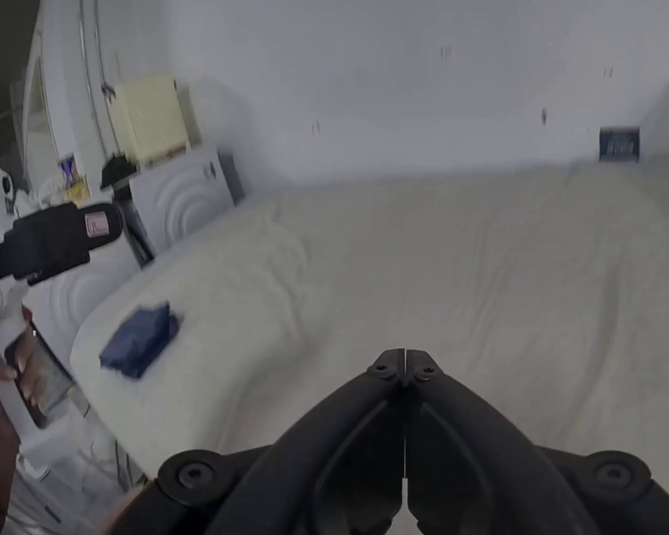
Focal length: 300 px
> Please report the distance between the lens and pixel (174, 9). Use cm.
The depth is 128.8 centimeters.
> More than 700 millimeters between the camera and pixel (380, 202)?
Yep.
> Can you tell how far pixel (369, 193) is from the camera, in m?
Roughly 1.090 meters from the viewpoint.
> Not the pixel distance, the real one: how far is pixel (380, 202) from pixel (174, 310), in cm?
Looks like 71.1 centimeters.
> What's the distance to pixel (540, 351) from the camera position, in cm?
34.0 centimeters, roughly.
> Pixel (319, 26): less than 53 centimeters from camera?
Nope.
